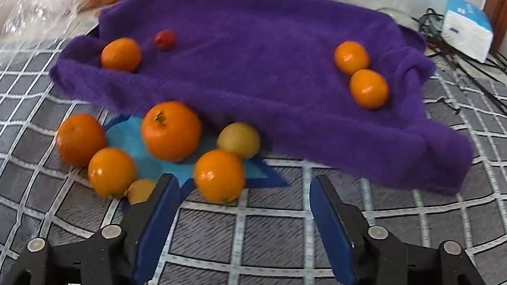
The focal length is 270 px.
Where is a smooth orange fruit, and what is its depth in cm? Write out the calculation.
Pixel: (218, 171)
Endpoints: (219, 149), (219, 202)
Apparent span = 202 − 149 = 53 px
True span ≈ 3.2 cm
Depth = focal length × true span / apparent span = 270 × 3.2 / 53 = 16.3 cm
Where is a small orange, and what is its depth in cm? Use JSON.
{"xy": [369, 88], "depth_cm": 20.3}
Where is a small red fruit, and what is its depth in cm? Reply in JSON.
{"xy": [165, 40], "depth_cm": 25.9}
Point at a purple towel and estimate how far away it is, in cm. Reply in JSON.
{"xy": [252, 58], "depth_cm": 26.1}
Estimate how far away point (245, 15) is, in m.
0.324
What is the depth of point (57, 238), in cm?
12.9
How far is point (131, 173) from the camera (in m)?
0.157
